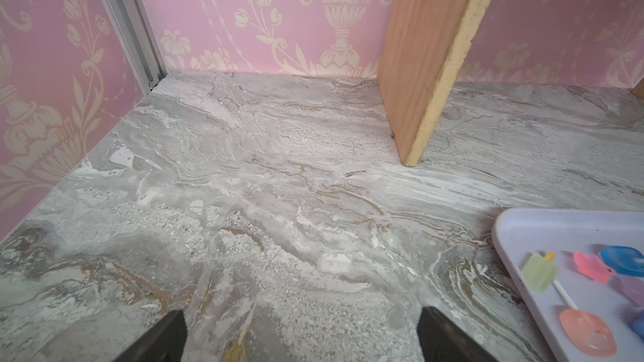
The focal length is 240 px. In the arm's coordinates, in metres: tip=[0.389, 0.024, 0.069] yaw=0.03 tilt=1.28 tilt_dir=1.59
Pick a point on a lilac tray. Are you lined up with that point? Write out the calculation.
Lilac tray: pixel (527, 230)
Spot straight below the gripper: (299, 359)
Gap right in the picture ≈ 0.180 m
Gap up in the picture ≈ 0.080 m
Picture right, in the arm's axes = (cos(yaw), sin(yaw)) = (cos(0.03), sin(0.03)) = (1.000, 0.030)
Picture up, in the arm's axes = (-sin(yaw), cos(yaw)) = (-0.030, 1.000)
Move = gap right × picture right + gap up × picture up = 0.180 × (1.000, 0.030) + 0.080 × (-0.030, 1.000) = (0.178, 0.085) m
Target = tip + move = (0.389, 0.024) + (0.178, 0.085) = (0.567, 0.109) m
Length of the move = √(0.178² + 0.085²) = 0.197 m
Lined up (within 0.02 m)? 0.197 ≥ 0.02, so no
